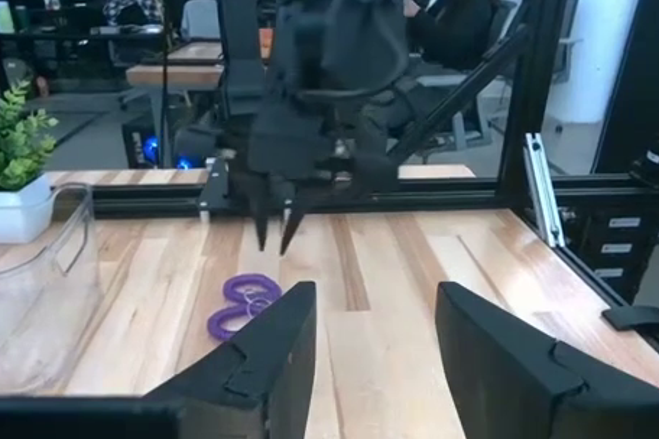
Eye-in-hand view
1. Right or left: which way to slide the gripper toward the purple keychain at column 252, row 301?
left
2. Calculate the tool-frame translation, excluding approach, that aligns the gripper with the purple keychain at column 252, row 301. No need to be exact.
Go 4 inches left and 7 inches down.
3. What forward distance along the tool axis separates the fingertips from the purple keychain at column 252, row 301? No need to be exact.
About 12 inches along the axis.
